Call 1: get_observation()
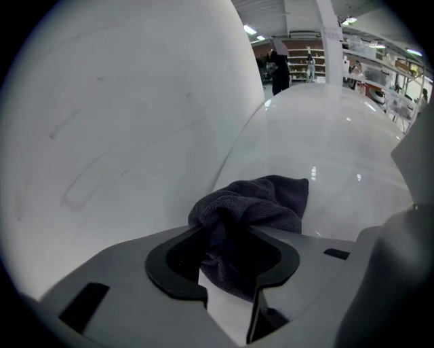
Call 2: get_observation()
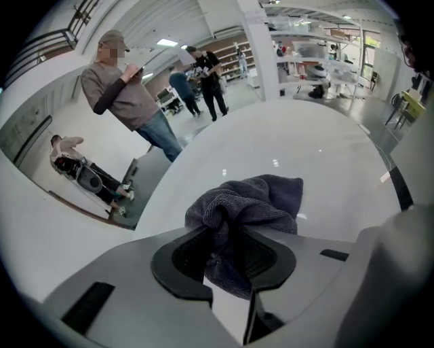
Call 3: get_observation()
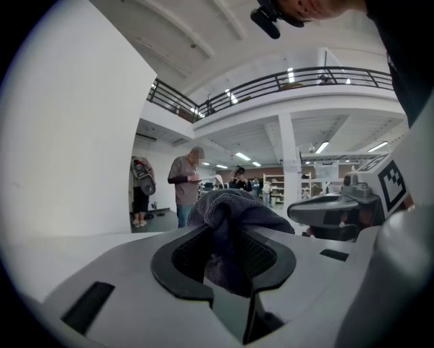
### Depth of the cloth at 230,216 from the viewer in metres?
The cloth at 230,216 sits about 0.100 m away.

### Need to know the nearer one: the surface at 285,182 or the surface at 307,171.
I'd say the surface at 285,182.

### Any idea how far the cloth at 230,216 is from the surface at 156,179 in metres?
approx 3.644 m

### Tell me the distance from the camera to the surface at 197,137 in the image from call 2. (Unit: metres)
It's 0.253 m away.

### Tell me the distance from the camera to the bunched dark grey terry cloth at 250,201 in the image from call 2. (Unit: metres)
The bunched dark grey terry cloth at 250,201 in the image from call 2 sits about 0.093 m away.

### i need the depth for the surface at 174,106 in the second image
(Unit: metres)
Roughly 3.766 m.

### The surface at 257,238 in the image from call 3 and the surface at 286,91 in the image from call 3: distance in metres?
About 2.332 m.

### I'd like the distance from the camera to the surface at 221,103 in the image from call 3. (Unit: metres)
It's 2.697 m away.

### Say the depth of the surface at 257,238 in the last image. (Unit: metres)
The surface at 257,238 in the last image sits about 0.075 m away.

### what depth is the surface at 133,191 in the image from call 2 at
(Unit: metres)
Looks like 1.726 m.

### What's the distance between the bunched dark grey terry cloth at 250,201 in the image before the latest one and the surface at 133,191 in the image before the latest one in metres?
The distance is about 2.439 m.

